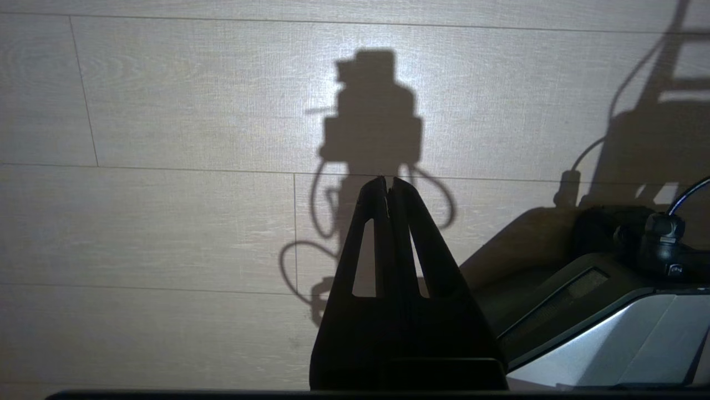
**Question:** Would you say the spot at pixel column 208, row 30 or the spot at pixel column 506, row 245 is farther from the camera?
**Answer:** The spot at pixel column 506, row 245

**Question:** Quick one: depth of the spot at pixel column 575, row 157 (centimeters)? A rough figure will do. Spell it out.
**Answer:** Fifty centimetres

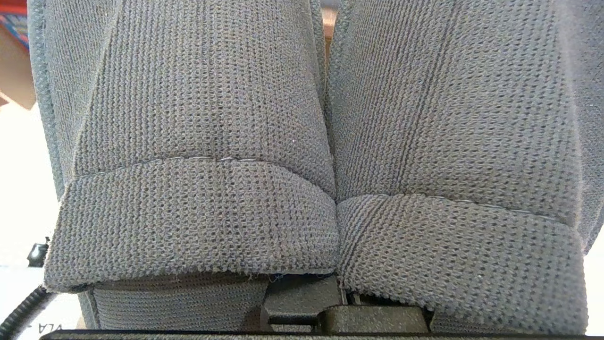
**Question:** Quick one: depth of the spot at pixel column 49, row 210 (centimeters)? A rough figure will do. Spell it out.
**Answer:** Sixty-eight centimetres

